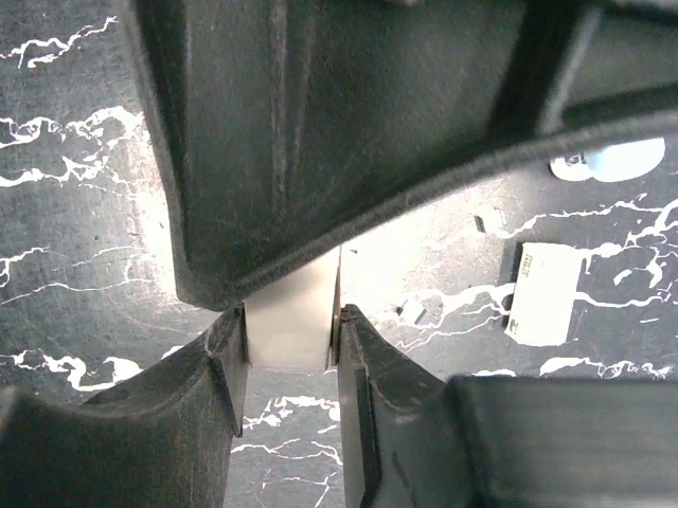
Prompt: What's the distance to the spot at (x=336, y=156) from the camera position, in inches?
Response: It's 3.1 in away.

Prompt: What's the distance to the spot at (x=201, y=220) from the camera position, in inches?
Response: It's 3.7 in away.

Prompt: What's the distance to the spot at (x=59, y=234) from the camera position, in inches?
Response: It's 9.4 in away.

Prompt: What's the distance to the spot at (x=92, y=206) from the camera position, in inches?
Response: It's 9.4 in away.

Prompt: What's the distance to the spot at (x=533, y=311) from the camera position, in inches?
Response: It's 10.1 in away.

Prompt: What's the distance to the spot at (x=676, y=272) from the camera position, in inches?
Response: It's 11.1 in away.

